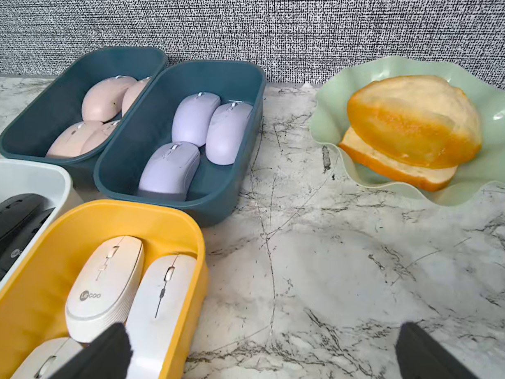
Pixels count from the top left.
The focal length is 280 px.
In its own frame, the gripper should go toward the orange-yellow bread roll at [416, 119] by 15 cm right and 2 cm up.
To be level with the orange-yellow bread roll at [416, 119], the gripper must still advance 22 cm.
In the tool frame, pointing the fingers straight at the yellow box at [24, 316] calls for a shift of 22 cm left and 12 cm down.
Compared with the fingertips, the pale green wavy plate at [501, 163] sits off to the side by 24 cm right.
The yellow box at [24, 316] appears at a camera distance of 25 cm.
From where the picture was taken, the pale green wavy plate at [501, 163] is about 28 cm away.
